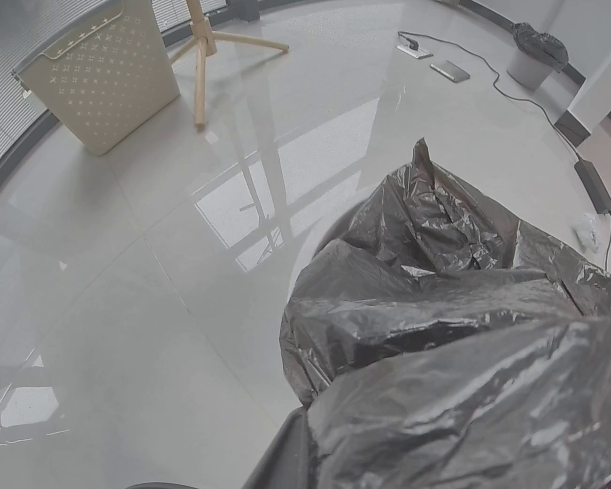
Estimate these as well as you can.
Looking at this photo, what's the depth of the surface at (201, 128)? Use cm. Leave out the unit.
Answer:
59.4
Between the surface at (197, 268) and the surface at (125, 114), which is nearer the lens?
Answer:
surface at (197, 268)
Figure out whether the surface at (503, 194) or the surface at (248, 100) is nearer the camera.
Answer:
surface at (503, 194)
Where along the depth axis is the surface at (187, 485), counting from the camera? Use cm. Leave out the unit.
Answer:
27.3
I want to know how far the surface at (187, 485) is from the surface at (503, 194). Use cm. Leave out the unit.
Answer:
92.7
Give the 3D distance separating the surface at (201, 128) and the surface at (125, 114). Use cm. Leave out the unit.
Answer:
24.2
